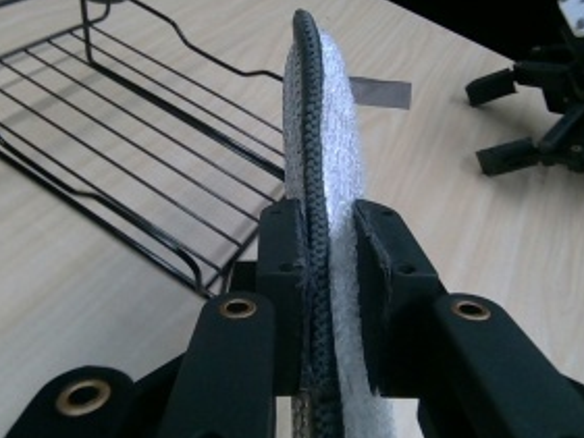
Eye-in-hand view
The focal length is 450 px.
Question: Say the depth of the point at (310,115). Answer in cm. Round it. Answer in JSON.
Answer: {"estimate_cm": 13}

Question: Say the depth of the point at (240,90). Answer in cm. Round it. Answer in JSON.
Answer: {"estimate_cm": 36}

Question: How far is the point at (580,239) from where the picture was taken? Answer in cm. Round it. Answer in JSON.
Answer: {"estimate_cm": 34}

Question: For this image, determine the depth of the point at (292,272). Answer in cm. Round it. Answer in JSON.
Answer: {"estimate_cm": 8}

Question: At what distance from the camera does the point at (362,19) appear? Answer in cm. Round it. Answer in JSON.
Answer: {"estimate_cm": 48}

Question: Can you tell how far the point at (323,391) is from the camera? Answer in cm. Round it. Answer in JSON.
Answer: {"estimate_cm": 8}

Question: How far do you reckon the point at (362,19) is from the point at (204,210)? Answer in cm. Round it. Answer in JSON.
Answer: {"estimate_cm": 33}

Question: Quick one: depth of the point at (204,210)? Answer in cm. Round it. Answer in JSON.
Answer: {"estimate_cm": 27}

